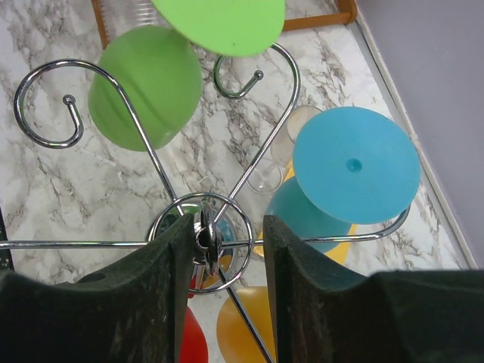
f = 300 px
Operator question: is the green bowl at (152, 60) to the gripper's left in this view?
yep
Could you work out how far sideways the hand must move to line up with the rack at (210, 246)? Use m.
left by 0.010 metres
How far does the TCP still need to travel forward to reach the level of the green bowl at (152, 60)? Use m.
0.092 metres
